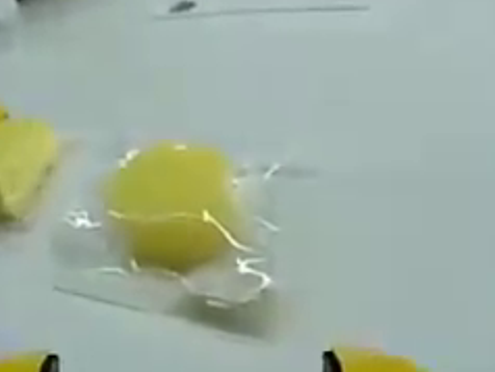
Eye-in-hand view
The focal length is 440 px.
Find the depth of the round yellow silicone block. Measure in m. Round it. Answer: 0.26
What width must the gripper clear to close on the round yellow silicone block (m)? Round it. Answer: 0.07
